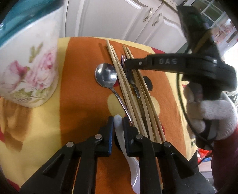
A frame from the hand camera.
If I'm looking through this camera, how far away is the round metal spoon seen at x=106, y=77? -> approximately 141mm
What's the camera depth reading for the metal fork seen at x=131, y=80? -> approximately 172mm
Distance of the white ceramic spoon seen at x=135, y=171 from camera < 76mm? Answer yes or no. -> no
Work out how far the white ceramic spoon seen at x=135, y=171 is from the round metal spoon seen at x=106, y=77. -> approximately 150mm
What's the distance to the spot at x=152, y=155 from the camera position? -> approximately 55mm
